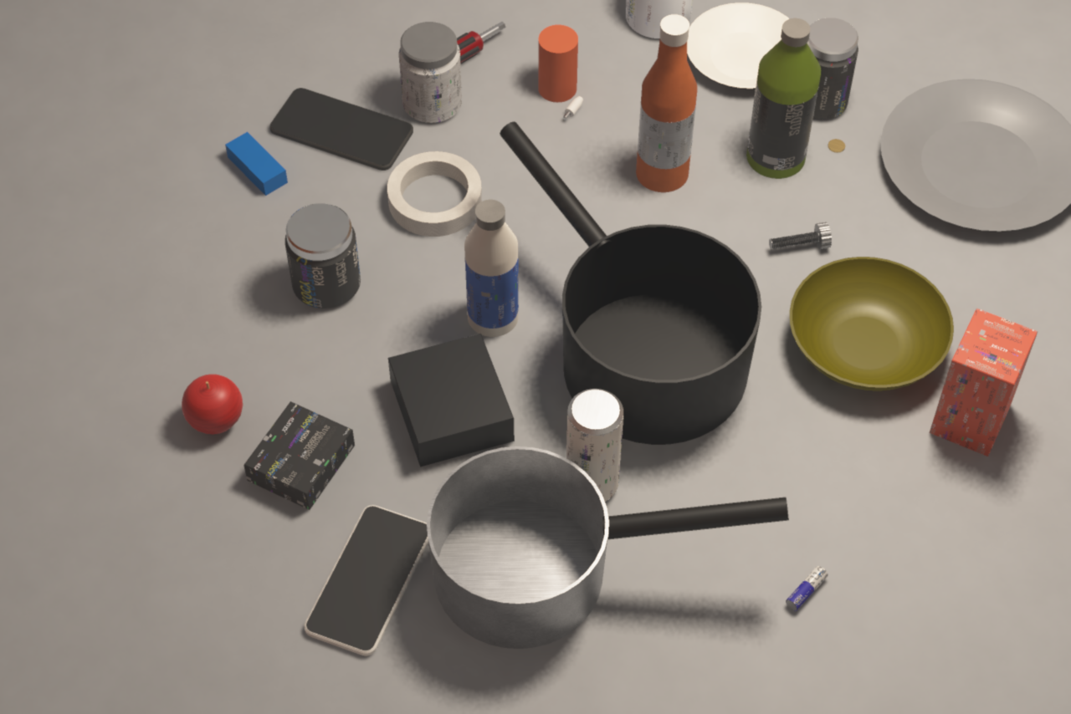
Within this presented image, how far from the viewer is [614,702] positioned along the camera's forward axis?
1.750 m

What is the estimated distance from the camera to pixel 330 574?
1.820 metres

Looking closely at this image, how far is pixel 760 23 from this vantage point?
88.85 inches

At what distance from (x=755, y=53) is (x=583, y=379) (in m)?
0.562

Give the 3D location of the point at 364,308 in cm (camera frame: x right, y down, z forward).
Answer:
(-18.4, -5.3, 201.9)

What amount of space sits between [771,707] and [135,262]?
84.4 cm

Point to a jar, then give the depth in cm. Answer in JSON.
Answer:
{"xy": [833, 64], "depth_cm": 210.4}

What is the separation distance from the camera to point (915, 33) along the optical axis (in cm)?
226.4

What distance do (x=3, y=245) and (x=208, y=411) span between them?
14.38 inches

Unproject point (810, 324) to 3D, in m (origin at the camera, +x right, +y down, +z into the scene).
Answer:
(0.291, -0.034, 1.990)

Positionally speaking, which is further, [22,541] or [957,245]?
[957,245]

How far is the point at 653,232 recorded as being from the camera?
1.943 metres

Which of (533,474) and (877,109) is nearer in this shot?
(533,474)

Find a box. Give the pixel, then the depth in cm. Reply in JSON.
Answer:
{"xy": [299, 455], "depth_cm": 187.3}

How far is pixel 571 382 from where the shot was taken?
1.926 meters

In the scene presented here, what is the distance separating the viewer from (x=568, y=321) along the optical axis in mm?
1866

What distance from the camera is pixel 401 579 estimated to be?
5.959 ft

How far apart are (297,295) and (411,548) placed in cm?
33.8

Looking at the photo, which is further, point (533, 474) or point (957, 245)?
point (957, 245)
